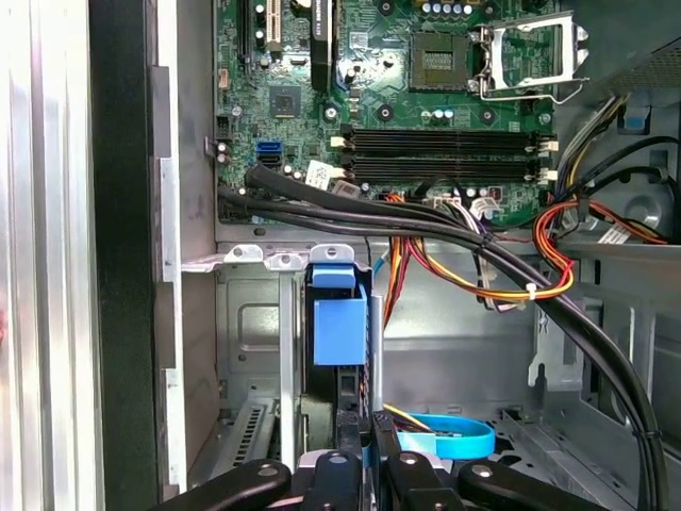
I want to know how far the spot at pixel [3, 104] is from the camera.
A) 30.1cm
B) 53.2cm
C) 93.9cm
A
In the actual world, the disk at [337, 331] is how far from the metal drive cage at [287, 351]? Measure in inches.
0.9in
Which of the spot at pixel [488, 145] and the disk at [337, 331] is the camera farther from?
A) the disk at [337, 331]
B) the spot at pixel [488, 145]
B
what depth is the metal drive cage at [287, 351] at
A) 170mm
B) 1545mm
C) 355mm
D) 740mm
A
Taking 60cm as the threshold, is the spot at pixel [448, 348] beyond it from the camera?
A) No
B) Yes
A
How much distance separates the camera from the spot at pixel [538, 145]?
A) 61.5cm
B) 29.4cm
B
